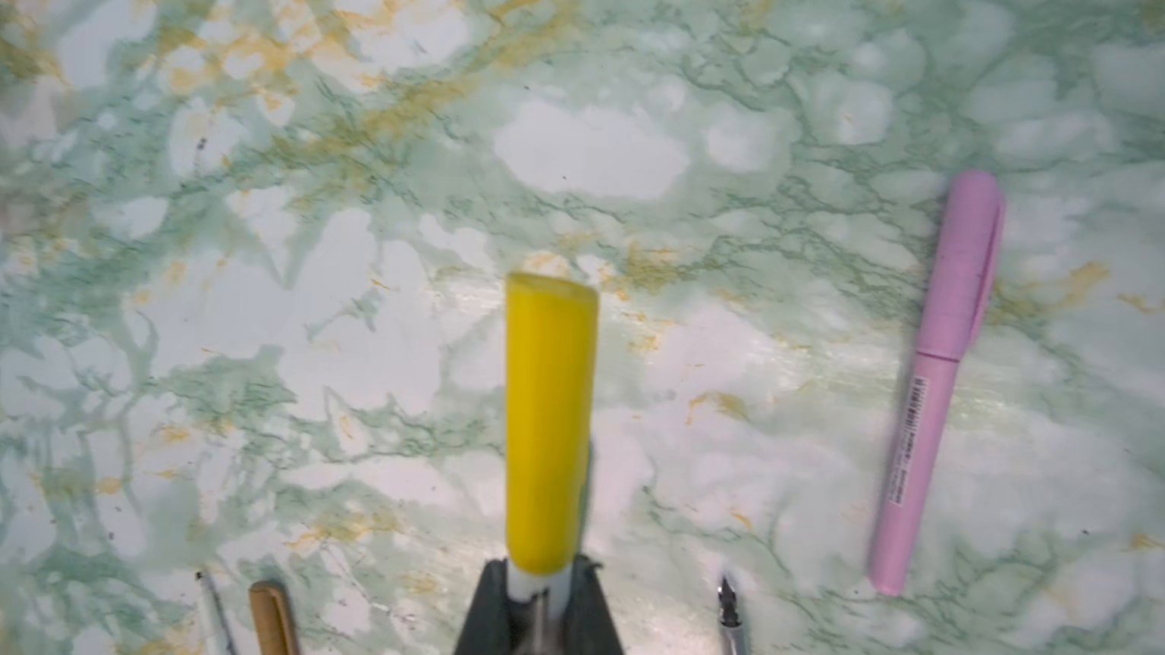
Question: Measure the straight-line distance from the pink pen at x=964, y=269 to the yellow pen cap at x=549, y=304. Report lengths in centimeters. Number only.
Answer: 17.5

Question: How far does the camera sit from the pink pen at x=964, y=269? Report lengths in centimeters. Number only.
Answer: 16.5

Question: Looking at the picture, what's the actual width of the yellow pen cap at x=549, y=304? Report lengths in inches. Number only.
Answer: 0.4

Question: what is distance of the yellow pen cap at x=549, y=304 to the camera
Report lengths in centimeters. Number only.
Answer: 5.8

